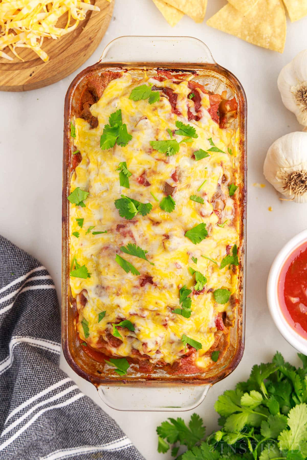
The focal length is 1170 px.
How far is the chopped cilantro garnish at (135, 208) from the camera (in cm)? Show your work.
Edge pixels: (114, 202), (149, 212)
Actual span ≈ 2.5 cm
Span in the image = sqrt((149 - 114)^2 + (212 - 202)^2) = 36 px
Depth = focal length * actual span / span in the image = 1170 * 2.5 / 36 = 81.2 cm
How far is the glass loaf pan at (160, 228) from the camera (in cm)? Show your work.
Edge pixels: (153, 37), (153, 412)
Actual span ≈ 26.4 cm
Span in the image = 412 - 37 = 375 px
Depth = focal length * actual span / span in the image = 1170 * 26.4 / 375 = 82.4 cm
